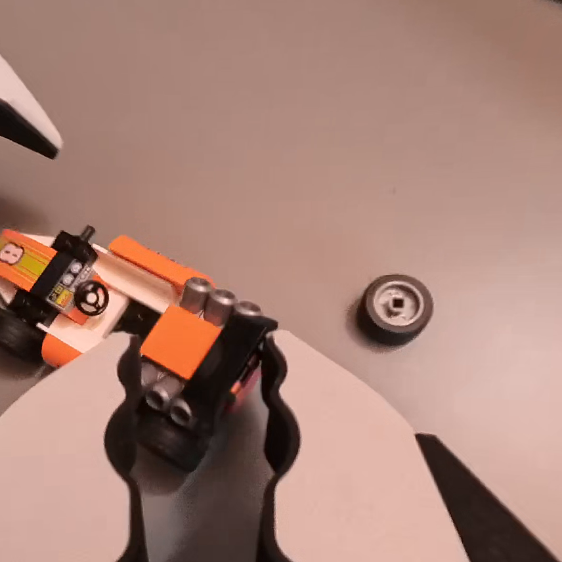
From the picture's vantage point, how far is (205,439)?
136 mm

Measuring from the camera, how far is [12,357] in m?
0.167

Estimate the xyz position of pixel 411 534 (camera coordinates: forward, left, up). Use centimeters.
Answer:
(7.3, -1.8, -3.6)

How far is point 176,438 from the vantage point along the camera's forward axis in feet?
0.433

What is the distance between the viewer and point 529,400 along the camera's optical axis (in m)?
0.165

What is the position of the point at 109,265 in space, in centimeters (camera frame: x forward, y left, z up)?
(16.3, 5.5, 0.4)

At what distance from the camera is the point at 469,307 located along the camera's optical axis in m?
0.178

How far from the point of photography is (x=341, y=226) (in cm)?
19.0

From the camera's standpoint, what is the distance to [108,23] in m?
0.231

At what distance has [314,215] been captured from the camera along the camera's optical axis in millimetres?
192

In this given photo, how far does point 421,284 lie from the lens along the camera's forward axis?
0.170m

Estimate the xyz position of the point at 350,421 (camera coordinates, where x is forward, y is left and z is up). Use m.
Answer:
(0.097, -0.012, -0.027)
